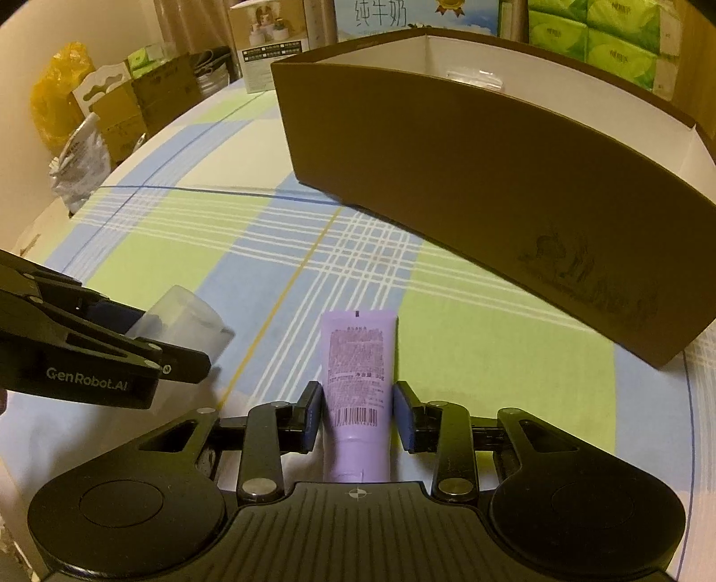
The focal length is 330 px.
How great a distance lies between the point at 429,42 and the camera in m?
0.311

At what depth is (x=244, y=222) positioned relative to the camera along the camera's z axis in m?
0.274

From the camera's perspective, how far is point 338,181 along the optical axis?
25.6 centimetres

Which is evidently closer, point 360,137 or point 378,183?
point 360,137

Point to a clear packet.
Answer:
(474, 76)

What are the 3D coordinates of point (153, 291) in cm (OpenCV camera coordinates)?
(-16.5, -1.6, 23.6)

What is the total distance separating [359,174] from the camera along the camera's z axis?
236mm

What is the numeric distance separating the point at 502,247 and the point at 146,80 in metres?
1.271

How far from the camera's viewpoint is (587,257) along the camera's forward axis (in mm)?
153

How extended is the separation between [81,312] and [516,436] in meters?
0.218

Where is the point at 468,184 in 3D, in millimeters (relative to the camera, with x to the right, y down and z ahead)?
(65, -74, 178)

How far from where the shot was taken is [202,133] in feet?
1.371

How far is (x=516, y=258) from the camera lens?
0.192m

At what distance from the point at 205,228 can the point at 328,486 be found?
0.275 metres

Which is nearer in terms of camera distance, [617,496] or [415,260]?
[617,496]

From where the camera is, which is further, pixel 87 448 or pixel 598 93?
pixel 598 93

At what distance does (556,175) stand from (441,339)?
0.366 feet

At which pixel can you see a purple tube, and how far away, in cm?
(360, 380), 14.2 cm

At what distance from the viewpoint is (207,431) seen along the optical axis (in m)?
0.076
